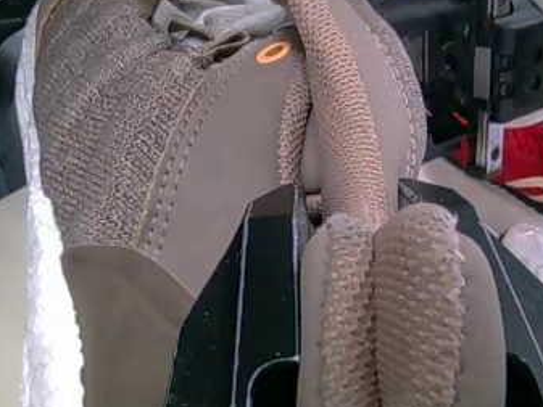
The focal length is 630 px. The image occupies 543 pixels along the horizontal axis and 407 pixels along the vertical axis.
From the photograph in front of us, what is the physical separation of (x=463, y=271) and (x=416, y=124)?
46mm

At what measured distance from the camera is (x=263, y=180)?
0.342ft

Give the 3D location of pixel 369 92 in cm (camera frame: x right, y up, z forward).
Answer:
(1.5, 1.8, 9.8)

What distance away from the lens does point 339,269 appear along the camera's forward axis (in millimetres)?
66

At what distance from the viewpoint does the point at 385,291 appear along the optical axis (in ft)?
0.207

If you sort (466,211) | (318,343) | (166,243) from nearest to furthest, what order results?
(318,343), (466,211), (166,243)

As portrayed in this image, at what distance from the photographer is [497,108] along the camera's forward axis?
0.221 meters

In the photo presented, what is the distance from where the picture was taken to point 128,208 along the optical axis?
118 millimetres

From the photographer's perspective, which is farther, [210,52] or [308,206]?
[210,52]

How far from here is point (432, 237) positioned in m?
0.063

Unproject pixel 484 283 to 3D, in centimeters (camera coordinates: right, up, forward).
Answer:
(2.1, -0.8, 6.3)

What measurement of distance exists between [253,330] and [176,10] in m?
0.093

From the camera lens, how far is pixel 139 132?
4.87 inches

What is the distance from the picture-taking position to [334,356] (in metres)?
0.060

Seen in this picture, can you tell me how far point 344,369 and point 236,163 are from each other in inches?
2.16

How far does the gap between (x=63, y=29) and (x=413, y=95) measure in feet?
0.331

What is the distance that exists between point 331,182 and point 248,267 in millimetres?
24

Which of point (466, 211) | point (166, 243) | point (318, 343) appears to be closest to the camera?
point (318, 343)

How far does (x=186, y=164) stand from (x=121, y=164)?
0.60 inches

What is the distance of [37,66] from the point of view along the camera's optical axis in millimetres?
167

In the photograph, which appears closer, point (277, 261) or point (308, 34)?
point (277, 261)

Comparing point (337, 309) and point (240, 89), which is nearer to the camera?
point (337, 309)

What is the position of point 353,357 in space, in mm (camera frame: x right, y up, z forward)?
(8, -15, 60)
